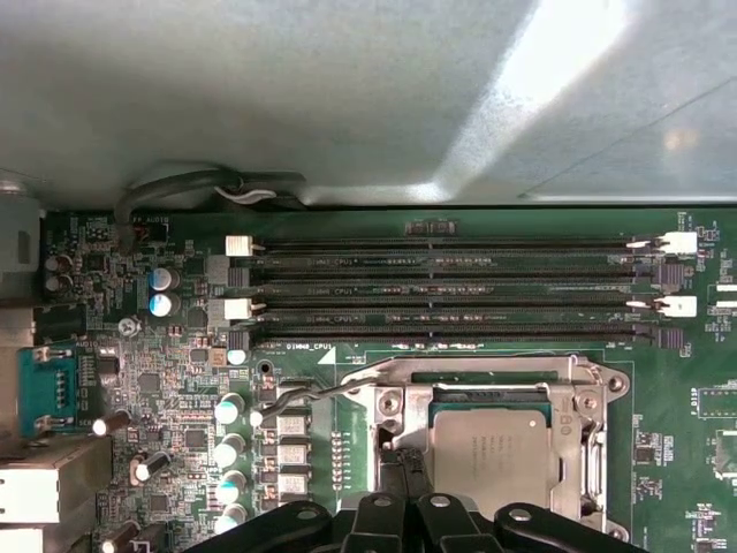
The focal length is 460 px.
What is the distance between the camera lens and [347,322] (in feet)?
0.536

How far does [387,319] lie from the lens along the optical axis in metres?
0.163

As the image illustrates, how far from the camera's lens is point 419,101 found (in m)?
0.080

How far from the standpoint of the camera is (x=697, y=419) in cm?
16.3

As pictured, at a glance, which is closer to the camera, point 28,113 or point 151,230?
point 28,113

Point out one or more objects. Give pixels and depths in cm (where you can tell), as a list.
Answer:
- cpu cover (586,430): 15.9 cm
- thin wire locking lever (312,393)

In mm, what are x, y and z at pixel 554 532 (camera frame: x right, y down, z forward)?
(39, 52, 94)

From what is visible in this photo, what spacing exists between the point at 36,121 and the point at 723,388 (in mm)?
218

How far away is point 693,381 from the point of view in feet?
0.534

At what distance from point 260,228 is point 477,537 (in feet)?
0.390

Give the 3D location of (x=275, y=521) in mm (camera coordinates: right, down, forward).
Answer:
(-20, 51, 98)

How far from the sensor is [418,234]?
0.162m

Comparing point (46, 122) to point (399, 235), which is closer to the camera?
point (46, 122)

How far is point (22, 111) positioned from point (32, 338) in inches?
3.48

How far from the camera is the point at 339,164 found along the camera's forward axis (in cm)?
12.3

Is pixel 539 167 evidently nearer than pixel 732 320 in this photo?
Yes

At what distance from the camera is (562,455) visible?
157mm

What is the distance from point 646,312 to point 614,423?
42mm
